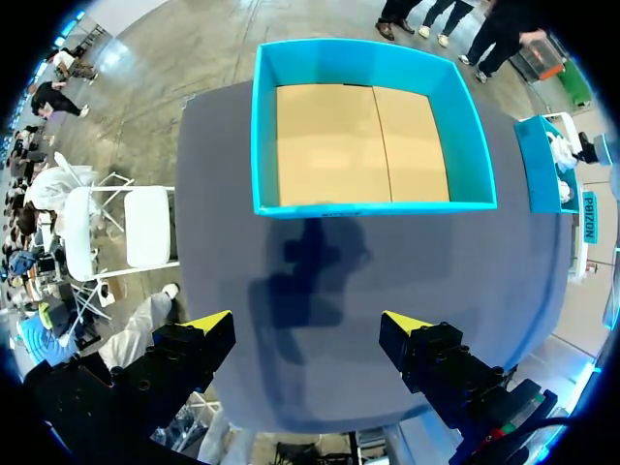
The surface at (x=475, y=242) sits 0.366 m from the camera.
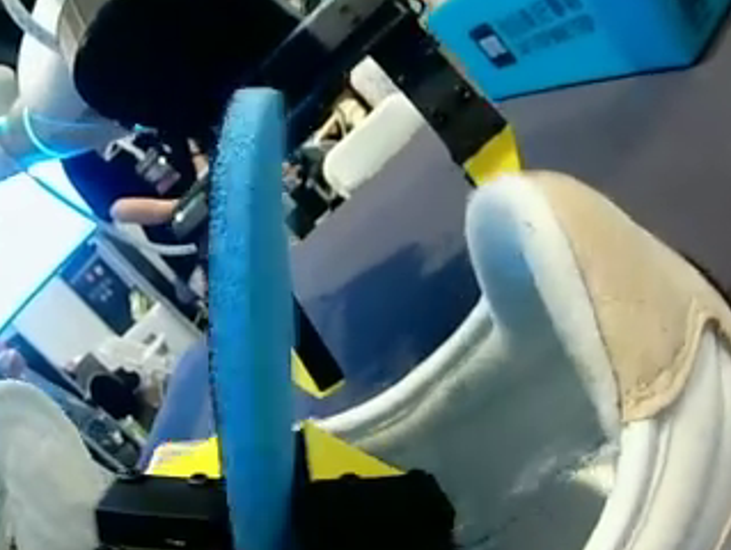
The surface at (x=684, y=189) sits 0.215 m from the camera.
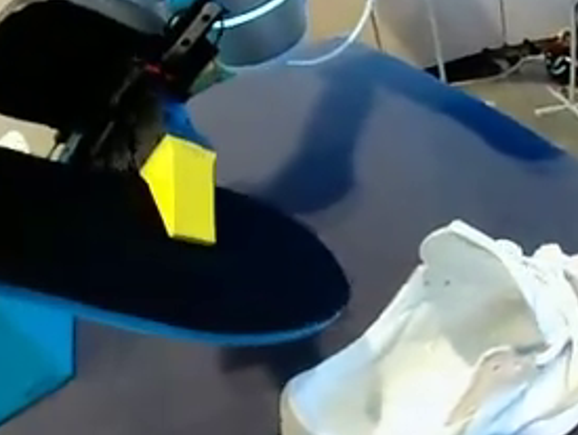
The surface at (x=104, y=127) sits 0.203 m from the camera.
